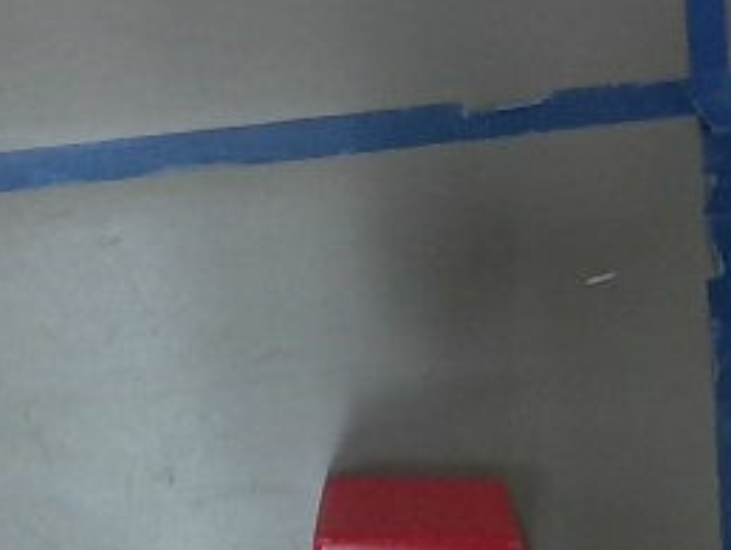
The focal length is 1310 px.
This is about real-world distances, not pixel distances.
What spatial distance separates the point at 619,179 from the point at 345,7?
0.264ft

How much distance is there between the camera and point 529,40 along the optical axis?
0.332 m

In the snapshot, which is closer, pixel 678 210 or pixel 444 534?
pixel 444 534

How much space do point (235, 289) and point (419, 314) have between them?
48 mm

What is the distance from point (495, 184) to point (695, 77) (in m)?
0.055

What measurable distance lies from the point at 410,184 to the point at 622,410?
3.20 inches

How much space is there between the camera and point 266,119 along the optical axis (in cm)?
33.5

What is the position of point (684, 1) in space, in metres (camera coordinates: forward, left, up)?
(0.330, -0.078, 0.066)

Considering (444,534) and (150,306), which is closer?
(444,534)

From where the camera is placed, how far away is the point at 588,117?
334 mm

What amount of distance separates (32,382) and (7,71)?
79mm

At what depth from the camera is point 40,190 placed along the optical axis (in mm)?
339

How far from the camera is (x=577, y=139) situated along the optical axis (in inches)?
13.18

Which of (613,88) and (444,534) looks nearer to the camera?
(444,534)

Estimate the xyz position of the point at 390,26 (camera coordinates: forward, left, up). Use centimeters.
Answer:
(33.2, -0.6, 6.1)

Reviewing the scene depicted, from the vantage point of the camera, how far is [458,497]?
13.09 inches

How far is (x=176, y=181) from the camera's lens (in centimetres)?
33.8

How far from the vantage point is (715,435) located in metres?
0.344

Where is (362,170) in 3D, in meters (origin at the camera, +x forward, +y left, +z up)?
(0.337, 0.001, 0.026)

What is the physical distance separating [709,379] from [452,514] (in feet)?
0.259

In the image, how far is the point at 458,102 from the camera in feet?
1.097
